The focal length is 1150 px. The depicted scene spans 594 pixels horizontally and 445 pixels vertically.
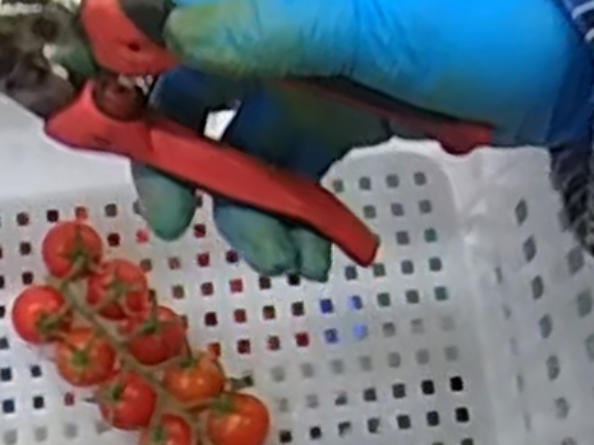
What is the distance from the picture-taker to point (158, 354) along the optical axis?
18.19 inches

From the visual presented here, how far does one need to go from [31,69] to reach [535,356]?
0.752ft

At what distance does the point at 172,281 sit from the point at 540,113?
22.6cm

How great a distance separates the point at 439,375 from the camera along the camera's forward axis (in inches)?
19.38

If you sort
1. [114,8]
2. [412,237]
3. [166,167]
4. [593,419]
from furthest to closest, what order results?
[412,237] → [593,419] → [166,167] → [114,8]

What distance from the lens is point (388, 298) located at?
498 millimetres

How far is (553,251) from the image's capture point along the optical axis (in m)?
0.41

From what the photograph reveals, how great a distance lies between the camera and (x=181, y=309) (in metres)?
0.49

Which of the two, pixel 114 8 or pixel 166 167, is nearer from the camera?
pixel 114 8

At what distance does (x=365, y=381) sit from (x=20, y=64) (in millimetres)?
239

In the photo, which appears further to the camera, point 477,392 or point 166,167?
point 477,392

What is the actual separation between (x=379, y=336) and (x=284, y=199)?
0.18 metres

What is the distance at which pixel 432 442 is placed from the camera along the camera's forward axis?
484 mm

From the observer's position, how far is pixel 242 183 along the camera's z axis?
32.5cm

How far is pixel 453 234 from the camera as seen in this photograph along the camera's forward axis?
1.655 feet

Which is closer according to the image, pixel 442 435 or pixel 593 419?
pixel 593 419

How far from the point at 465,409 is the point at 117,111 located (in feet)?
0.79

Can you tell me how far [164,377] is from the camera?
456 mm

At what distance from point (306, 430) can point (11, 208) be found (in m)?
0.16

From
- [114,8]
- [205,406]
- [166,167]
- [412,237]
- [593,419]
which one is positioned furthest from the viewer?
[412,237]

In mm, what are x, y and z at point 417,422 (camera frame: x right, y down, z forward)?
(51, 85, 486)

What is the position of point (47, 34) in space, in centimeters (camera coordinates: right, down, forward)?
(-6.4, -4.9, 29.4)

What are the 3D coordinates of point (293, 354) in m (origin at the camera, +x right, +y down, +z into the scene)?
(-0.001, 0.056, 0.488)
